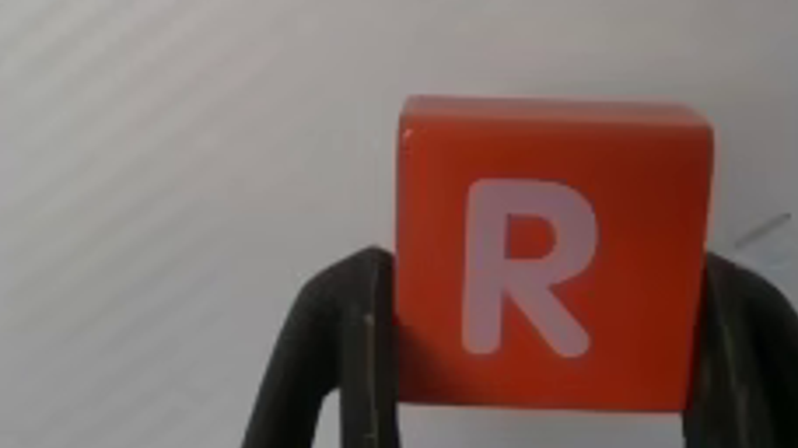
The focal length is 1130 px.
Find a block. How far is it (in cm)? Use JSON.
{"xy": [551, 204], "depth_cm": 10.7}
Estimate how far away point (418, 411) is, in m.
0.177
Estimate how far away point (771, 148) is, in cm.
16.1
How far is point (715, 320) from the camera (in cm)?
10.9
